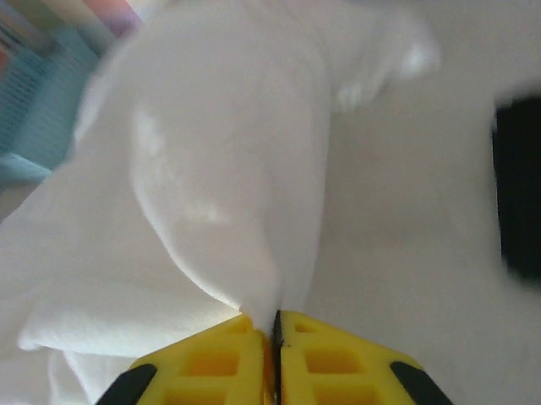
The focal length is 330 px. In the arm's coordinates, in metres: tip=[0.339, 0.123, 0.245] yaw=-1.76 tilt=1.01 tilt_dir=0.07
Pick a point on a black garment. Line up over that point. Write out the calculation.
Black garment: at (520, 194)
Spot straight below the gripper: (372, 365)
Offset right in the image ≈ 0.132 m
Offset up in the image ≈ 0.113 m
Image right, in the arm's axes = (cos(yaw), sin(yaw)) = (cos(-1.76), sin(-1.76)) = (-0.188, -0.982)
Image up, in the arm's axes = (-sin(yaw), cos(yaw)) = (0.982, -0.188)
Move = offset right * image right + offset up * image up = 0.132 * (-0.188, -0.982) + 0.113 * (0.982, -0.188) = (0.086, -0.151) m
Goal = tip + move = (0.339, 0.123) + (0.086, -0.151) = (0.425, -0.028) m
Length of the move = sqrt(0.086^2 + (-0.151)^2) = 0.174 m
Already lined up (within 0.02 m)? 0.174 >= 0.02, so no
